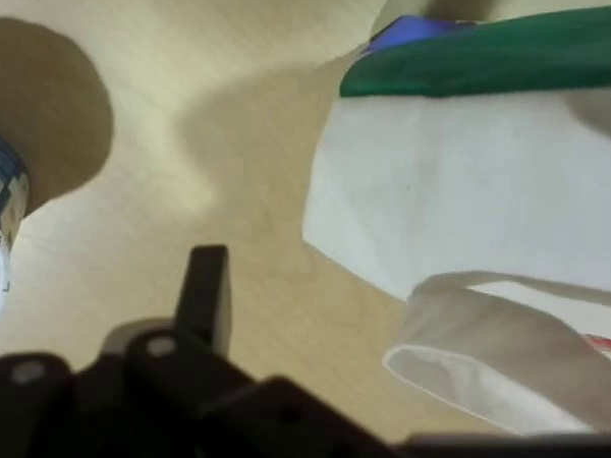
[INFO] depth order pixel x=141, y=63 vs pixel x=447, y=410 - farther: pixel x=447, y=410
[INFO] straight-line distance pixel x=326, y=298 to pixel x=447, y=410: 115 millimeters
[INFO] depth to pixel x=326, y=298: 441 millimeters
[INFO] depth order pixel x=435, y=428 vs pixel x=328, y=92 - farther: pixel x=435, y=428
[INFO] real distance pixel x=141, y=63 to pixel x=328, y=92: 96 millimeters
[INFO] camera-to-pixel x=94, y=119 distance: 382 millimeters
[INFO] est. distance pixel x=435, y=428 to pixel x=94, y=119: 287 millimeters
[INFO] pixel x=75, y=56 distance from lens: 366 millimeters
